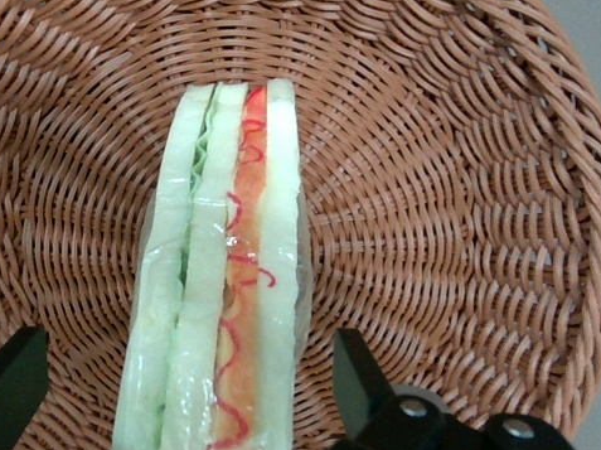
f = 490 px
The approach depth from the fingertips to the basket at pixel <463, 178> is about 6.8 cm.
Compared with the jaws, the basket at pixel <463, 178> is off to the right.
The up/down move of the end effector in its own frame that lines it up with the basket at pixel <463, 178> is 4.2 cm up.
